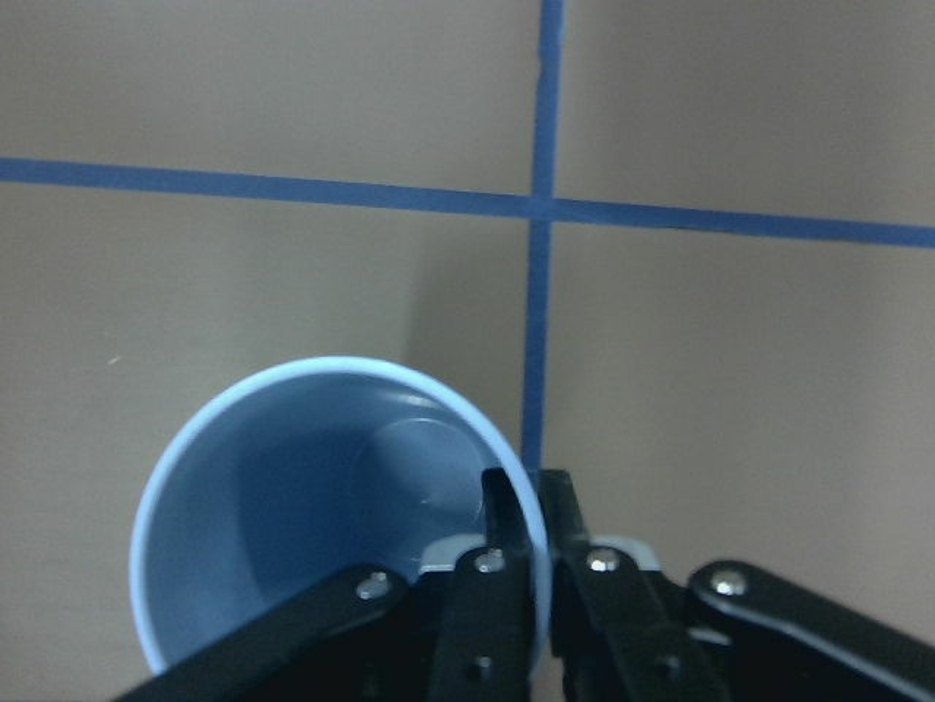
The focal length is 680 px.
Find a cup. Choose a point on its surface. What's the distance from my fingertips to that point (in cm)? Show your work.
Where the fingertips would meet: at (528, 515), depth ≈ 15.9 cm
Cup: at (329, 464), depth ≈ 21.4 cm
Forward = object depth - fingertip depth = 21.4 - 15.9 = 5.5 cm
Right of the fingertips ≈ -5.8 cm
Down from the fingertips ≈ -0.3 cm
Straight-line distance = √(forward² + right² + down²) = √(5.5² + (-5.8)² + (-0.3)²) = 8.0 cm
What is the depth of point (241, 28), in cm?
28.6
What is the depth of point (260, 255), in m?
0.29
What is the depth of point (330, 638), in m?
0.10
